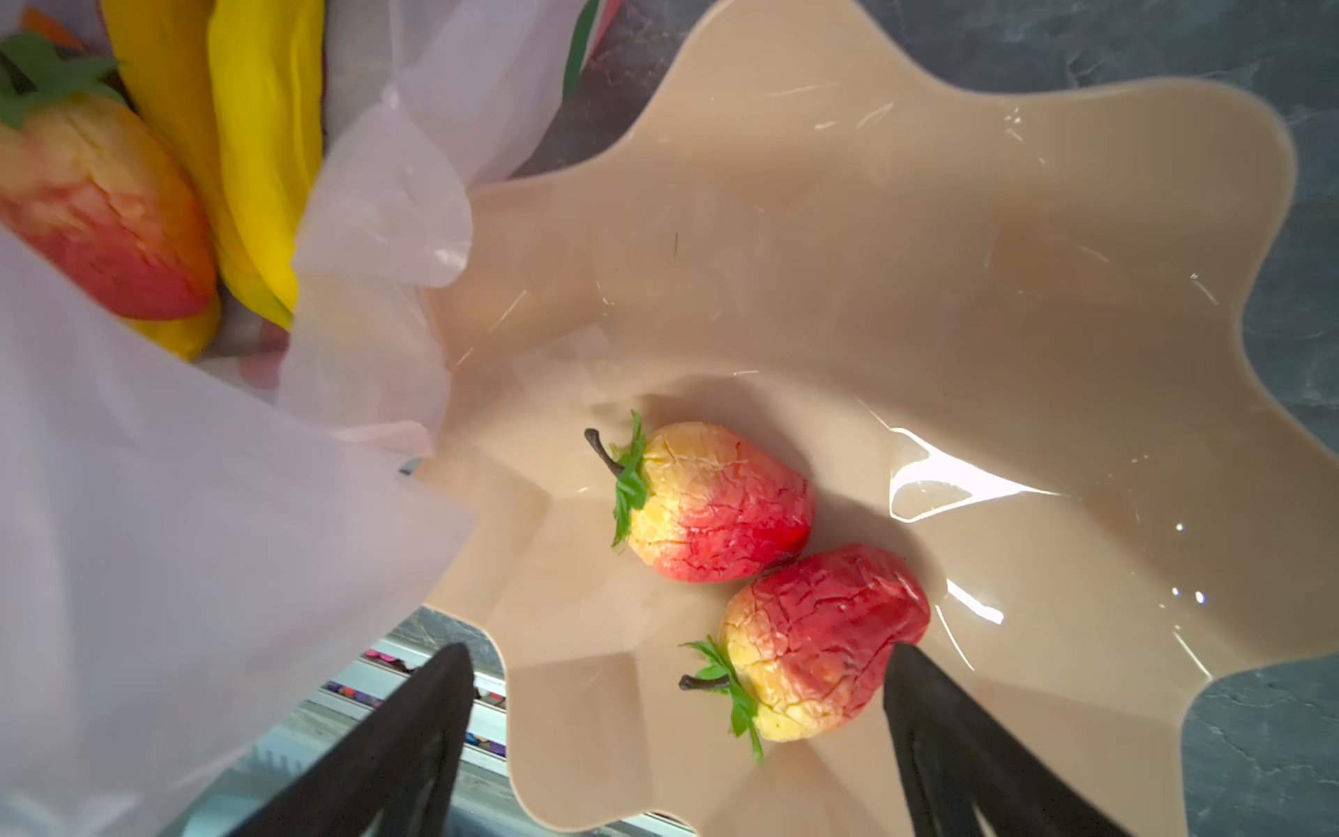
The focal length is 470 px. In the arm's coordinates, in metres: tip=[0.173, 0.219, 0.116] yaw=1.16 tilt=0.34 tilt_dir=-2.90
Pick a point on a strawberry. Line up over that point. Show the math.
Strawberry: pixel (713, 510)
Spot straight below the gripper: (710, 534)
Offset right in the image ≈ 0.001 m
Offset up in the image ≈ 0.008 m
Image right, in the arm's axes = (cos(yaw), sin(yaw)) = (cos(1.16), sin(1.16)) = (0.399, 0.917)
Image up, in the arm's axes = (-sin(yaw), cos(yaw)) = (-0.917, 0.399)
Move = offset right · image right + offset up · image up = 0.001 · (0.399, 0.917) + 0.008 · (-0.917, 0.399) = (-0.007, 0.004) m
New position = tip + move = (0.173, 0.219) + (-0.007, 0.004) = (0.166, 0.223) m
Distance to move = √((-0.007)² + 0.004²) = 0.008 m
Already lined up (within 0.02 m)? 0.008 < 0.02, so yes
